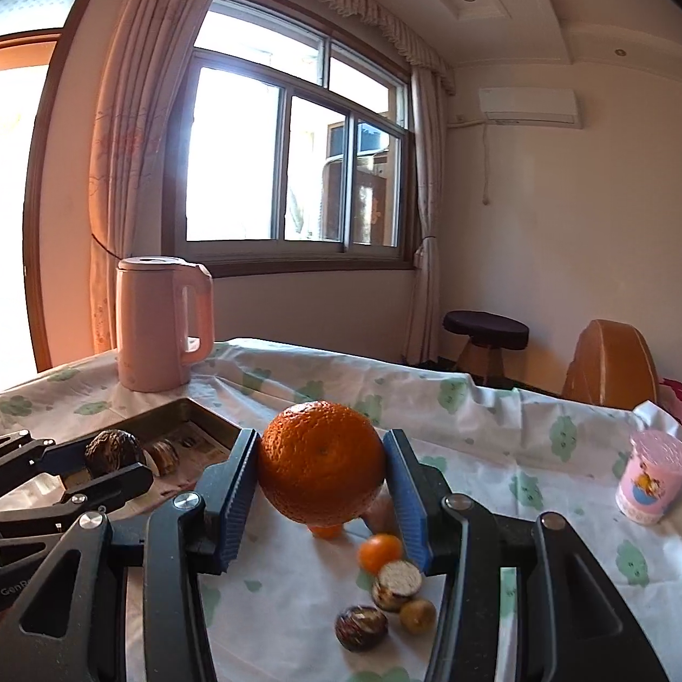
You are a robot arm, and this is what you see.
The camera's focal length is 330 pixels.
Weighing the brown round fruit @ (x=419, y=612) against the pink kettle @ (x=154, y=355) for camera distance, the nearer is the brown round fruit.
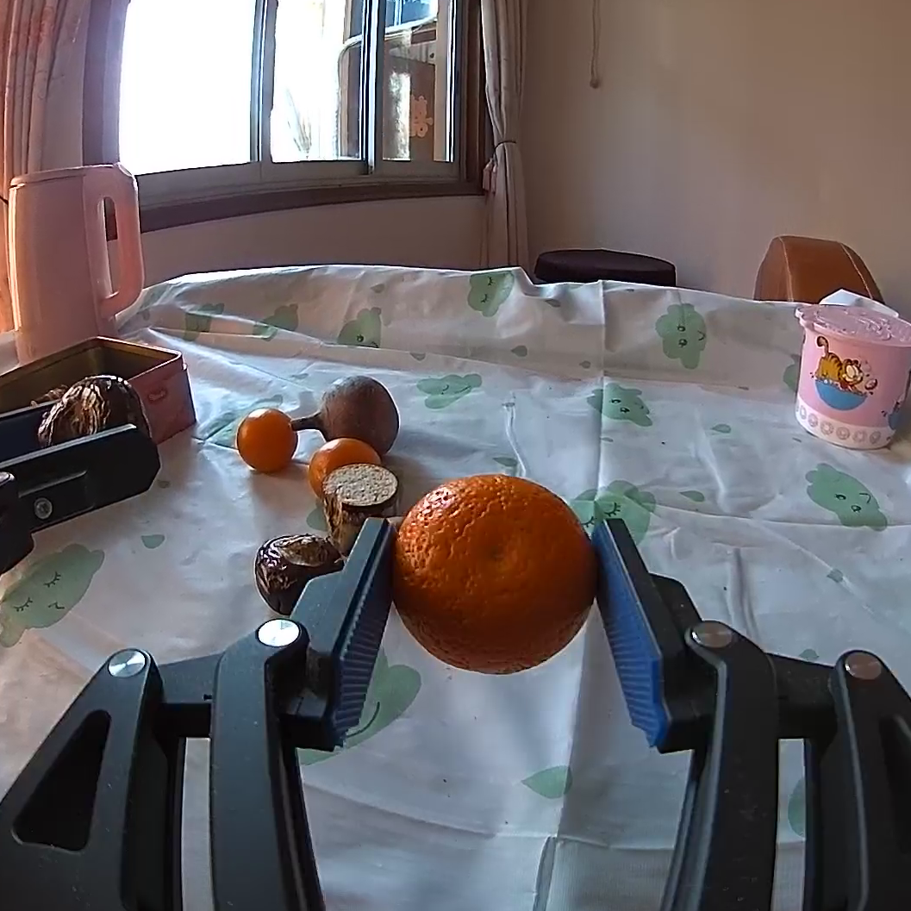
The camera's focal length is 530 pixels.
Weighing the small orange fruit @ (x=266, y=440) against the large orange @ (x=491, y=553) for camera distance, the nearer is the large orange.
